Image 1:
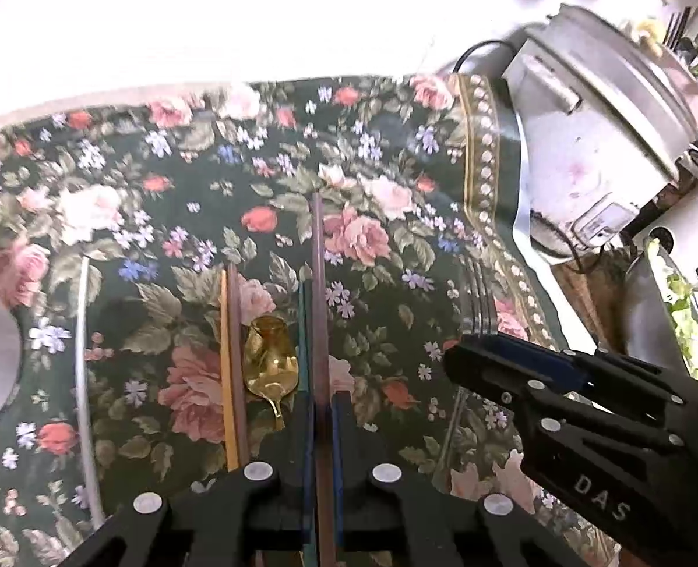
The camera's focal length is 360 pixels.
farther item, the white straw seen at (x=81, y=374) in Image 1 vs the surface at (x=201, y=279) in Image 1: surface at (x=201, y=279) in Image 1
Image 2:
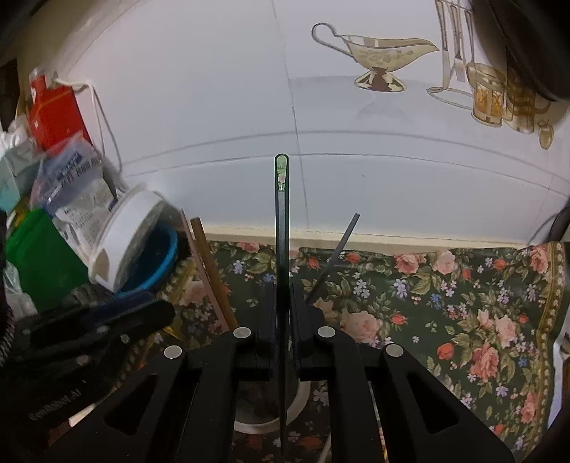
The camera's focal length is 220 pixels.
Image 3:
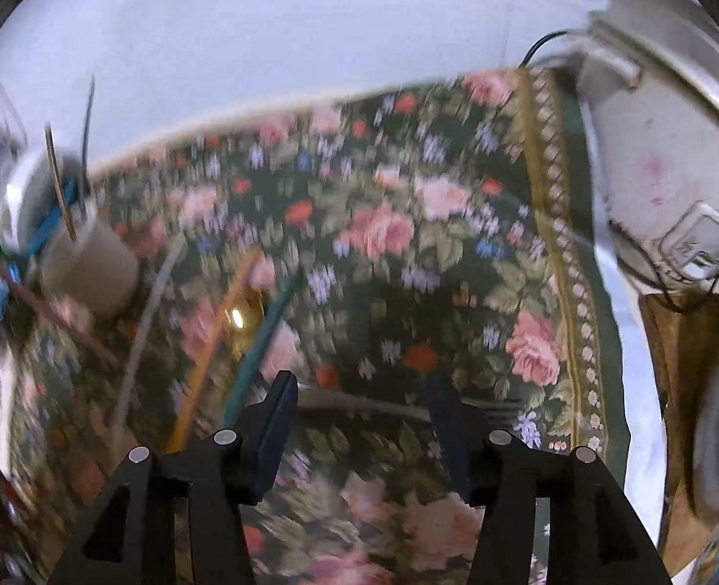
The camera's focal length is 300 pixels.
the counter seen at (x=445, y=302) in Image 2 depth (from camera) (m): 0.246
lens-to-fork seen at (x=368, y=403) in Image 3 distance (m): 0.184
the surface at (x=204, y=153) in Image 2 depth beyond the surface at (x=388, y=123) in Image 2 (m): 0.090
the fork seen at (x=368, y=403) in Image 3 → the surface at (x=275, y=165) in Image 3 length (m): 0.272
